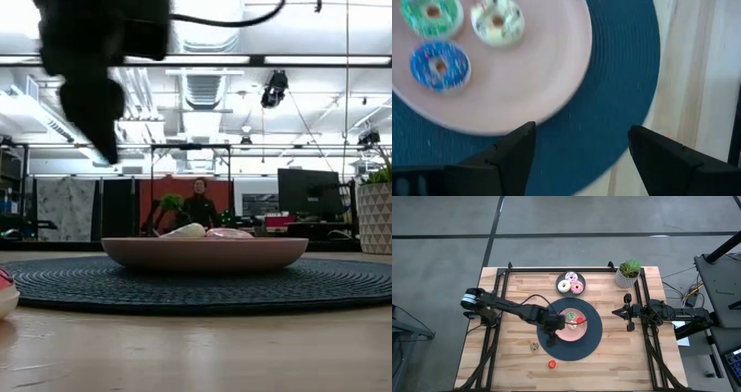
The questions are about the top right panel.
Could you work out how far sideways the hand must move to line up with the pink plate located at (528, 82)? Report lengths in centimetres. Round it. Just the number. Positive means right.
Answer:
-5
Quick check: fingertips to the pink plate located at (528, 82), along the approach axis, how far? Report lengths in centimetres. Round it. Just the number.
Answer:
9
